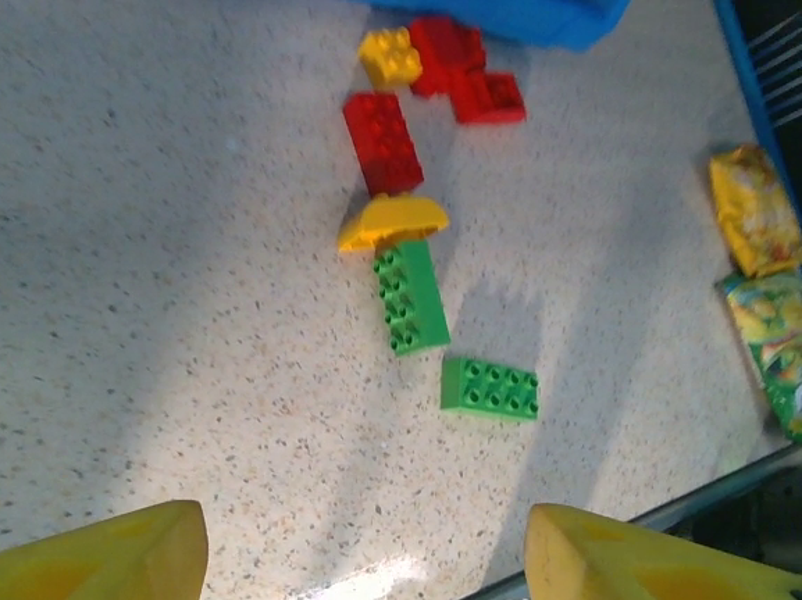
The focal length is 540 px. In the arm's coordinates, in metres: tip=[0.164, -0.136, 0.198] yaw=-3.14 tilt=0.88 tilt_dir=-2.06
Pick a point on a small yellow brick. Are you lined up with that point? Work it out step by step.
Small yellow brick: at (389, 59)
Where the gripper would land if lowered straight down: (166, 498)
Offset right in the image ≈ 0.108 m
Offset up in the image ≈ 0.277 m
Image right, in the arm's axes = (cos(yaw), sin(yaw)) = (cos(-3.14), sin(-3.14)) = (-1.000, -0.002)
Image up, in the arm's axes = (-sin(yaw), cos(yaw)) = (0.002, -1.000)
Move = offset right * image right + offset up * image up = 0.108 * (-1.000, -0.002) + 0.277 * (0.002, -1.000) = (-0.107, -0.277) m
Target = tip + move = (0.164, -0.136) + (-0.107, -0.277) = (0.057, -0.413) m
Length of the move = sqrt((-0.107)^2 + (-0.277)^2) = 0.297 m
Lined up (within 0.02 m)? 0.297 >= 0.02, so no
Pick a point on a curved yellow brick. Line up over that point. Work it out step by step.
Curved yellow brick: at (399, 218)
Where the gripper would land if lowered straight down: (166, 498)
Offset right in the image ≈ 0.108 m
Offset up in the image ≈ 0.156 m
Image right, in the arm's axes = (cos(yaw), sin(yaw)) = (cos(-3.14), sin(-3.14)) = (-1.000, -0.002)
Image up, in the arm's axes = (-sin(yaw), cos(yaw)) = (0.002, -1.000)
Move = offset right * image right + offset up * image up = 0.108 * (-1.000, -0.002) + 0.156 * (0.002, -1.000) = (-0.108, -0.156) m
Target = tip + move = (0.164, -0.136) + (-0.108, -0.156) = (0.056, -0.292) m
Length of the move = sqrt((-0.108)^2 + (-0.156)^2) = 0.190 m
Lined up already (within 0.02 m)? 0.190 >= 0.02, so no
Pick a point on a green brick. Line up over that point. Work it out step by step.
Green brick: at (407, 285)
Where the gripper would land if lowered straight down: (166, 498)
Offset right in the image ≈ 0.116 m
Offset up in the image ≈ 0.118 m
Image right, in the arm's axes = (cos(yaw), sin(yaw)) = (cos(-3.14), sin(-3.14)) = (-1.000, -0.002)
Image up, in the arm's axes = (-sin(yaw), cos(yaw)) = (0.002, -1.000)
Move = offset right * image right + offset up * image up = 0.116 * (-1.000, -0.002) + 0.118 * (0.002, -1.000) = (-0.116, -0.118) m
Target = tip + move = (0.164, -0.136) + (-0.116, -0.118) = (0.048, -0.254) m
Length of the move = sqrt((-0.116)^2 + (-0.118)^2) = 0.165 m
Lined up already (within 0.02 m)? 0.165 >= 0.02, so no
